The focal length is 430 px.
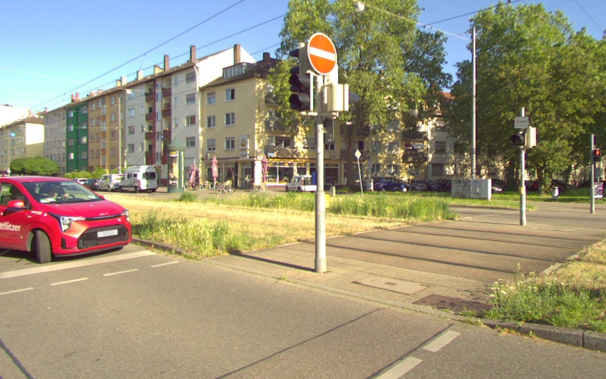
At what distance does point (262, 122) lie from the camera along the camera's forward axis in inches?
1888

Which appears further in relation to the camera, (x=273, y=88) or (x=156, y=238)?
(x=273, y=88)

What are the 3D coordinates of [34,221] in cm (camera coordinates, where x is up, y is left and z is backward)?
(-55, 472, -791)

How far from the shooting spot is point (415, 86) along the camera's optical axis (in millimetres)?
38098

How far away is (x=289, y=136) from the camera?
49386 mm

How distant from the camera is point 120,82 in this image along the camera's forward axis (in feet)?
269

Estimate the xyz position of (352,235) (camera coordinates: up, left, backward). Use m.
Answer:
(-1.07, -1.22, -10.28)

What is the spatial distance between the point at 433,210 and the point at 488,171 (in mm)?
56119

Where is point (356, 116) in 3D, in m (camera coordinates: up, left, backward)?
(9.05, -6.86, -53.33)

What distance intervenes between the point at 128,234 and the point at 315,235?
13.2 ft

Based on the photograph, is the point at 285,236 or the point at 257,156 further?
the point at 257,156

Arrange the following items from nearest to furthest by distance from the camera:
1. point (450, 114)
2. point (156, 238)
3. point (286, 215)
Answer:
point (156, 238), point (286, 215), point (450, 114)

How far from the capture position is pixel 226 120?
2039 inches

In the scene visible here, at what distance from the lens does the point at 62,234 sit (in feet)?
25.1

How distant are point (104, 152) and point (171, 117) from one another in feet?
76.4

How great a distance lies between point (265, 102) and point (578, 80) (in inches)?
1210

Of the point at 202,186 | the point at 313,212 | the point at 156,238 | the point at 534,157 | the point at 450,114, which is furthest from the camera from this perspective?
the point at 202,186

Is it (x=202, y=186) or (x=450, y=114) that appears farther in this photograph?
(x=202, y=186)

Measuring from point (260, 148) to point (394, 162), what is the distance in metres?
18.8

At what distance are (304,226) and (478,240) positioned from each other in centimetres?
481

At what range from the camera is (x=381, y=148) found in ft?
181

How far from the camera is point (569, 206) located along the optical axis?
2228 cm

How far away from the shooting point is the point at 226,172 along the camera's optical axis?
52.1 metres
